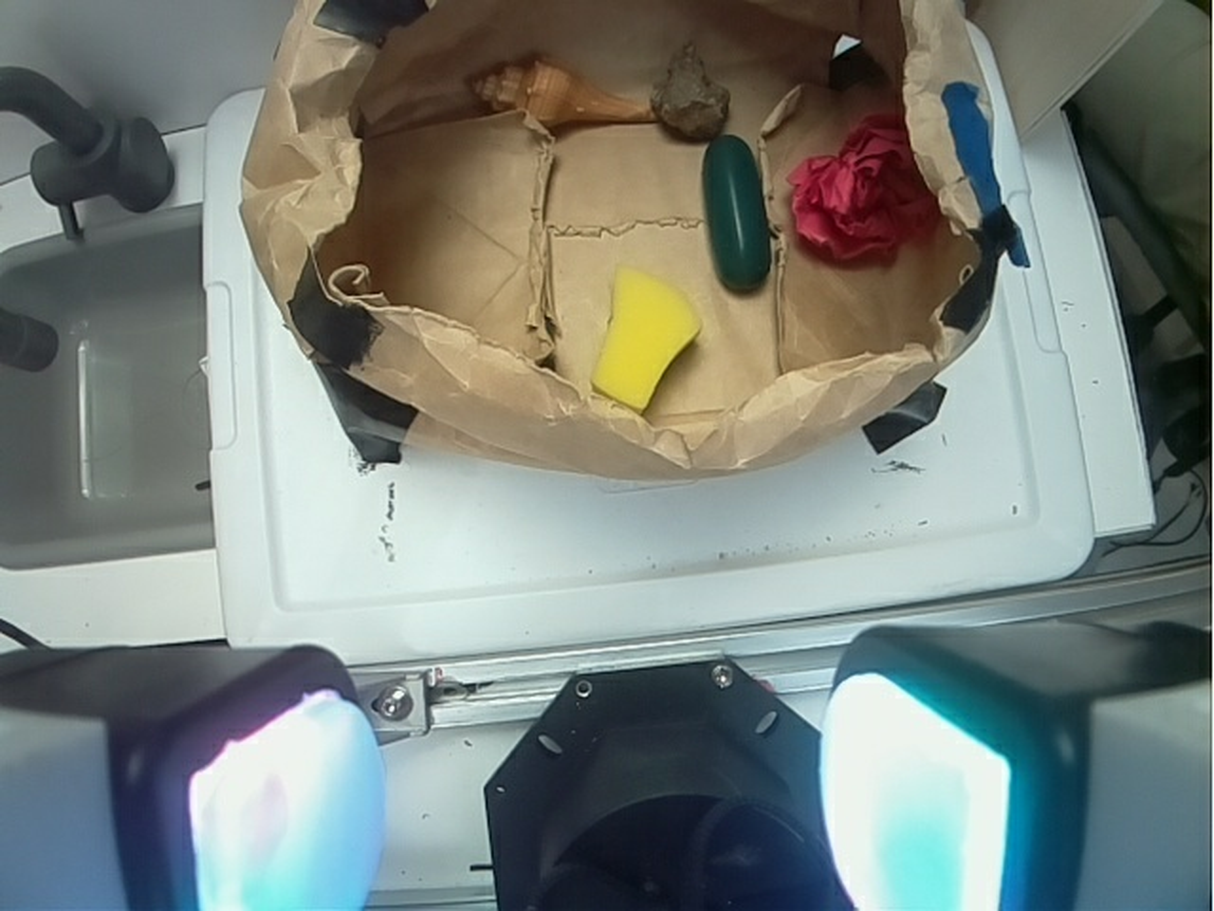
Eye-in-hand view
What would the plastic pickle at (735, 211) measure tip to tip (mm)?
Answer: 75mm
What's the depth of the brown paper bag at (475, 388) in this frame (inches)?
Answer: 6.5in
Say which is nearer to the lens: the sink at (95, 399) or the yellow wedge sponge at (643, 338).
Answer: The yellow wedge sponge
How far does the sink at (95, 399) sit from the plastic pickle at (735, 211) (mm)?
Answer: 398mm
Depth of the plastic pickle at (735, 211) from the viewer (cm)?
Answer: 27.7cm
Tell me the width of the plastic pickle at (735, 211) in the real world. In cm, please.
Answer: 2.6cm
